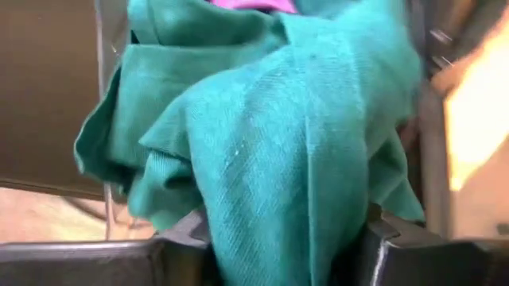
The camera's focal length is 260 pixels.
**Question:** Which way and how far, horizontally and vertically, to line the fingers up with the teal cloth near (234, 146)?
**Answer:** 1.6 centimetres left and 3.2 centimetres up

